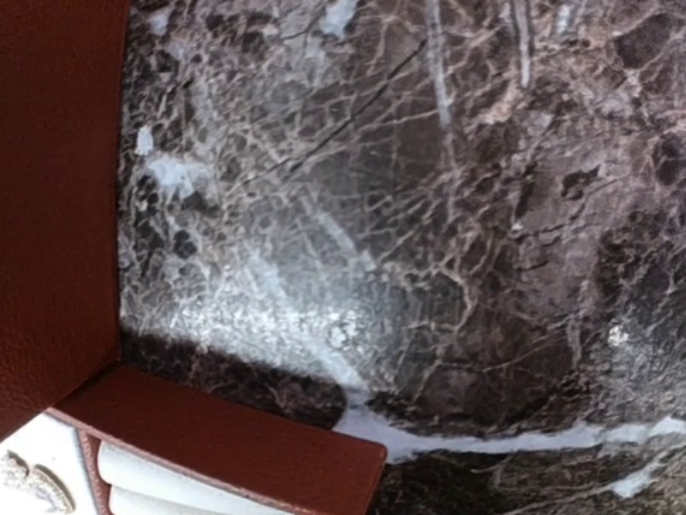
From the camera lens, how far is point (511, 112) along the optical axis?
0.071 meters

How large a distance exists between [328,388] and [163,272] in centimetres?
4.3

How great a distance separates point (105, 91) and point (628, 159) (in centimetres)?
9.6

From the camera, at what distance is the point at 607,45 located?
64mm

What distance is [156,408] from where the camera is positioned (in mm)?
96

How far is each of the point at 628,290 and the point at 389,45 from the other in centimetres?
5.7

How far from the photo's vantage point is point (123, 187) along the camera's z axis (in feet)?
0.315

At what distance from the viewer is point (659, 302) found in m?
0.072

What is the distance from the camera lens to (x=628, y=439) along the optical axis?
7.9 centimetres

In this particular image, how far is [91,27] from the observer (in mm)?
76

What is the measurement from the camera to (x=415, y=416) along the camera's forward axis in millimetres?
91

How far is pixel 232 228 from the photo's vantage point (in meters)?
0.091

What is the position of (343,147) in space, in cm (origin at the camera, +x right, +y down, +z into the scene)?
(0.0, -1.9, 8.1)

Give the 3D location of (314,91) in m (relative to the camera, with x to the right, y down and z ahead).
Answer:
(-0.005, -0.028, 0.079)

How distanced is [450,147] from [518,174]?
12 millimetres

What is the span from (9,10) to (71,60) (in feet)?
0.057

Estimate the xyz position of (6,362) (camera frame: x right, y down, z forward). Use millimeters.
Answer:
(-62, 18, 72)

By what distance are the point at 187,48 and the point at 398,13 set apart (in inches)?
1.58
